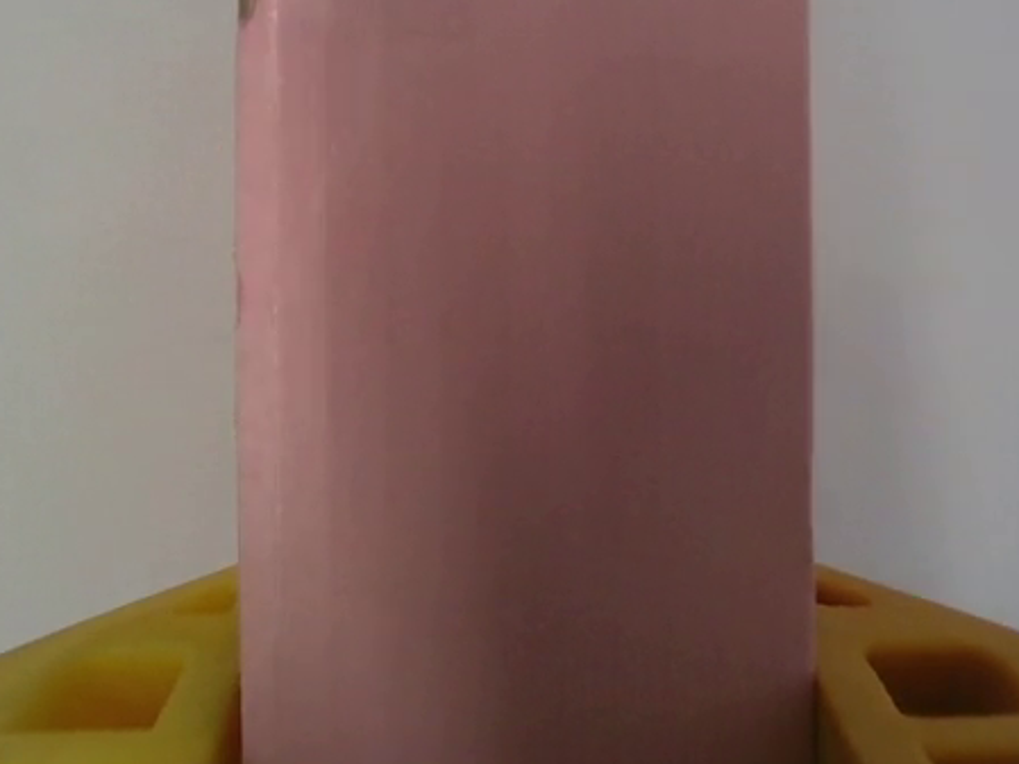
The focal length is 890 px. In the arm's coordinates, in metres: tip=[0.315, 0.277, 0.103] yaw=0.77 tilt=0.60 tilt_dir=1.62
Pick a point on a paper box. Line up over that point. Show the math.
Paper box: at (525, 182)
Spot straight below the gripper: (526, 606)
Gap right in the image ≈ -0.013 m
Gap up in the image ≈ 0.042 m
Image right, in the arm's axes = (cos(yaw), sin(yaw)) = (cos(0.77), sin(0.77)) = (0.718, 0.696)
Image up, in the arm's axes = (-sin(yaw), cos(yaw)) = (-0.696, 0.718)
Move = gap right · image right + gap up · image up = -0.013 · (0.718, 0.696) + 0.042 · (-0.696, 0.718) = (-0.039, 0.021) m
Goal = tip + move = (0.315, 0.277) + (-0.039, 0.021) = (0.276, 0.298) m
Length of the move = √((-0.039)² + 0.021²) = 0.044 m
Lined up already (within 0.02 m)? 0.044 ≥ 0.02, so no
